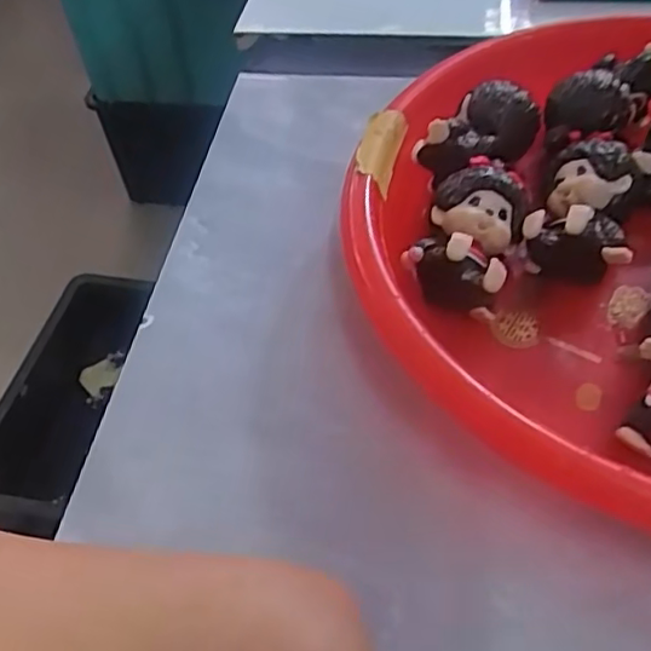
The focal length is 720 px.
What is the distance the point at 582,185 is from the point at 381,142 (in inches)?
2.11

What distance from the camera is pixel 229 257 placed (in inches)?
8.22

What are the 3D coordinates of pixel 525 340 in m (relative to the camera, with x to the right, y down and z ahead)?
(0.050, 0.004, 0.179)

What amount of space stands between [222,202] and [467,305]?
88 millimetres

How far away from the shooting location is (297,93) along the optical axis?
0.876 ft

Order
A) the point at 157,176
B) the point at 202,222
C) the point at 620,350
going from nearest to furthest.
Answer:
1. the point at 620,350
2. the point at 202,222
3. the point at 157,176

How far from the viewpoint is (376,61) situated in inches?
10.90

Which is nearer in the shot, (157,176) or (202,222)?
(202,222)

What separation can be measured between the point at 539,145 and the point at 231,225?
0.313ft

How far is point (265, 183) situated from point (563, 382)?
115 millimetres

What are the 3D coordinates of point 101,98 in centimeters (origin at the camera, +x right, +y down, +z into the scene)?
(-44.9, -45.3, 142.9)

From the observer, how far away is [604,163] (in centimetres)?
18.3

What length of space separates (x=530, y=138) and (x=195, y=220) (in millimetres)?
104

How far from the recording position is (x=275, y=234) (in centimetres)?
21.5

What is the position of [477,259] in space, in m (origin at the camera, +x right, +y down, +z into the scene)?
(0.037, -0.016, 0.174)

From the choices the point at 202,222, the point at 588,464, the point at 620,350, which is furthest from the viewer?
the point at 202,222

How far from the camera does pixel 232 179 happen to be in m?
0.234

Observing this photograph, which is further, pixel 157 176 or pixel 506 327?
pixel 157 176

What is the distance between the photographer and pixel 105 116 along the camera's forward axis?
1.478 metres

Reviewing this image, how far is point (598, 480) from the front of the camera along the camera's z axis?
12.8cm

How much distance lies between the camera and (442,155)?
207 mm
